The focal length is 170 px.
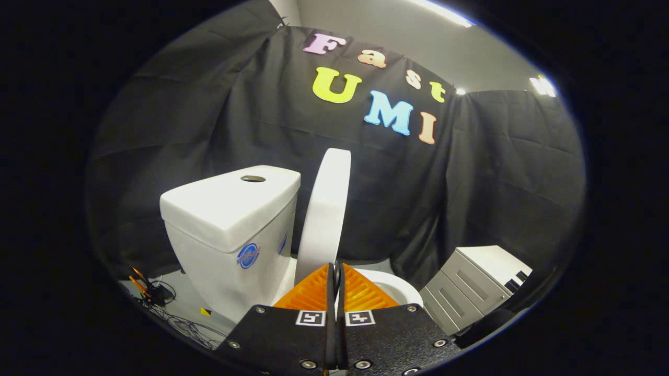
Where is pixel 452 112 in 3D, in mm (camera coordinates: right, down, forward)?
(1015, -850, 1111)

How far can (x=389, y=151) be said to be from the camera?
1029 millimetres

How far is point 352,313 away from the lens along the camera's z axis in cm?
6.7

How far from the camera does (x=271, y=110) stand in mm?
818

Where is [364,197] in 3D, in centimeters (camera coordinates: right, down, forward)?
(15.4, 1.8, 105.4)

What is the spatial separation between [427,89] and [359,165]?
104.7 centimetres

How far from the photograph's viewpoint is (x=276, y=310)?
6.6 cm

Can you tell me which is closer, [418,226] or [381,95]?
[381,95]

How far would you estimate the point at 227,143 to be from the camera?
0.772m

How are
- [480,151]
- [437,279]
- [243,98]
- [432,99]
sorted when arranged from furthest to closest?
1. [432,99]
2. [480,151]
3. [243,98]
4. [437,279]

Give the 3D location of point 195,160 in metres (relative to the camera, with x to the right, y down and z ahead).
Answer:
(-0.752, -0.207, 0.644)

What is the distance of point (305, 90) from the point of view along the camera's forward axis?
84.1 centimetres

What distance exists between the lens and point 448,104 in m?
1.111

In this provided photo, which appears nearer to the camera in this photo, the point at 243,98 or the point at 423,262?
the point at 243,98

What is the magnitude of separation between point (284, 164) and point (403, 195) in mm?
803

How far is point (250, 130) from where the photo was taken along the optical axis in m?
0.812

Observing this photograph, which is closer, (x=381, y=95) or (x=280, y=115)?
(x=280, y=115)

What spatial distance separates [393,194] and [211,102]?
4.252 ft

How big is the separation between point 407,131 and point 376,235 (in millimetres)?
855

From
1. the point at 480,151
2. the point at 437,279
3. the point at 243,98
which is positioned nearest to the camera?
the point at 437,279

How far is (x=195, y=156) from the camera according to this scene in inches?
25.05

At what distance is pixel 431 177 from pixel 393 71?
1.007 m

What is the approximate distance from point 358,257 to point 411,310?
48.16 inches
